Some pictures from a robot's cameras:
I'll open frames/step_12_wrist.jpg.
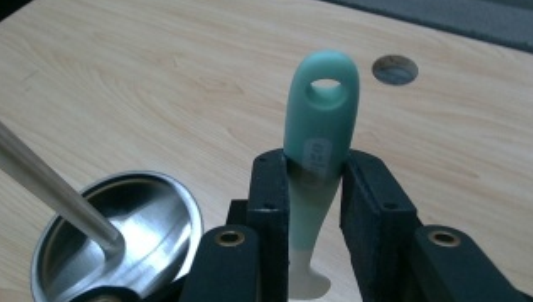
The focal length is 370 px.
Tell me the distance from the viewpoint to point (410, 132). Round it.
35 cm
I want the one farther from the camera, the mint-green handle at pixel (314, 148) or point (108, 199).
point (108, 199)
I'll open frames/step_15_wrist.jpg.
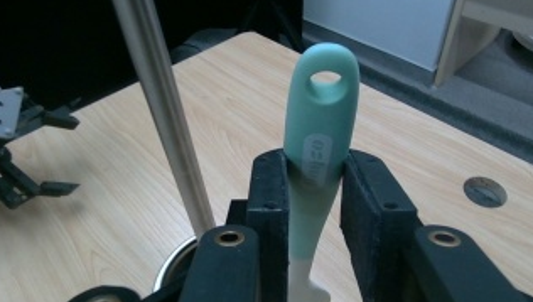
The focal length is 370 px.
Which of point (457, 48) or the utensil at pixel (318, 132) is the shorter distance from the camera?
the utensil at pixel (318, 132)
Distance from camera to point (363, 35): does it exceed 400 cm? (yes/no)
no
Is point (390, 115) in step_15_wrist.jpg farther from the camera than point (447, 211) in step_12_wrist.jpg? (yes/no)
yes
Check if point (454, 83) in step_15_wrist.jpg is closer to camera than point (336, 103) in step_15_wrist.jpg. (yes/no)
no
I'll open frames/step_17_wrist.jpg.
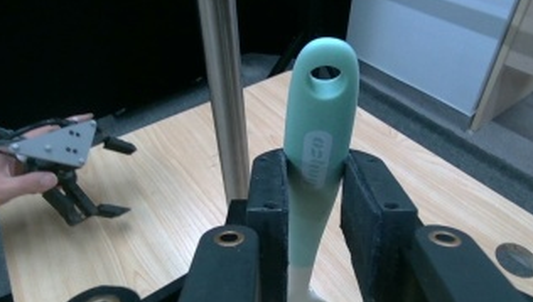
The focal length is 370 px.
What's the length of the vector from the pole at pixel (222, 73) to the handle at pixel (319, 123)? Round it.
10 cm
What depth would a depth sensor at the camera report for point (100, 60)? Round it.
151 cm
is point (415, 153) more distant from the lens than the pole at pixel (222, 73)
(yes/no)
yes
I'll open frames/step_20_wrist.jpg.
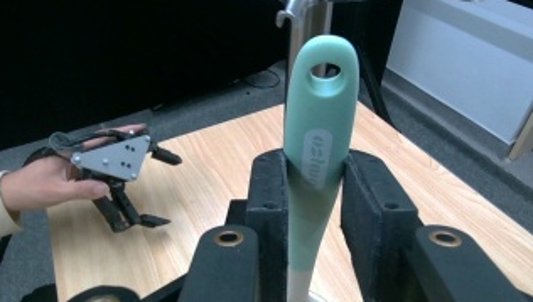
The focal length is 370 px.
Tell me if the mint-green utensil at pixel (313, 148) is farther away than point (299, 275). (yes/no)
no
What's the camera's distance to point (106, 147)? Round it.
41 cm
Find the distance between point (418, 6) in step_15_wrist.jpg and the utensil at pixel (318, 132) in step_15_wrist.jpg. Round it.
160 cm
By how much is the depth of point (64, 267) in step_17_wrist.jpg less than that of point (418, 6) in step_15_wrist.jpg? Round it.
100 cm
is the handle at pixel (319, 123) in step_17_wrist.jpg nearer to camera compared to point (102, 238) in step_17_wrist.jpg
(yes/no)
yes
